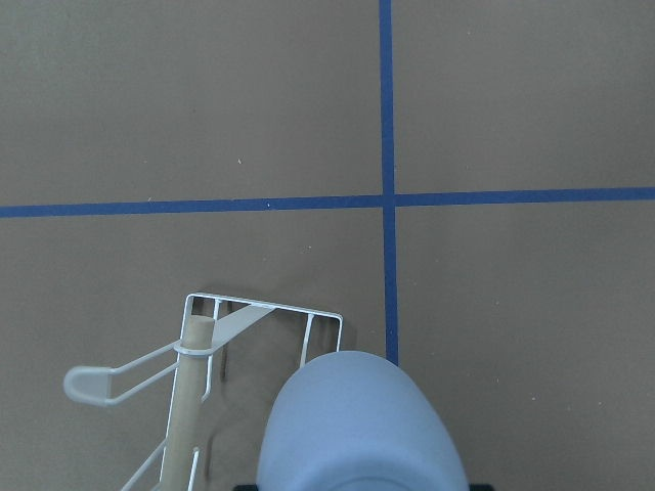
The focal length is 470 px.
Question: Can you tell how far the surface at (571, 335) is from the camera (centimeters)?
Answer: I'd say 38.1cm.

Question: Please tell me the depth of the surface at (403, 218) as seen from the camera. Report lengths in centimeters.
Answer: Maybe 39.3cm.

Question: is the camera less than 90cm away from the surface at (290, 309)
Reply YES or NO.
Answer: YES

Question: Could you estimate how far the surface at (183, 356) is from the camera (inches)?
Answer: Around 8.7in.

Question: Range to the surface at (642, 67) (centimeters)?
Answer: I'd estimate 37.2cm.

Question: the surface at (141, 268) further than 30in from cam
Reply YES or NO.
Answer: NO

